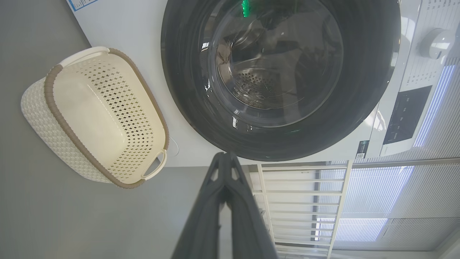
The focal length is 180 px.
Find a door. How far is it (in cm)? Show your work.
Location: (187, 90)
Edge pixels: (166, 80), (387, 80)
Size in the image = 387 - 166 = 221 px
Real size ≈ 44.7 cm
Distance = focal length × real size / size in the image = 180 × 44.7 / 221 = 36.4 cm
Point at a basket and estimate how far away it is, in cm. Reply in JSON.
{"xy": [39, 114], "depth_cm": 27.3}
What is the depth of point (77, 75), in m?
0.381
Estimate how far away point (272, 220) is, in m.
1.937
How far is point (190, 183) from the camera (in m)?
0.840
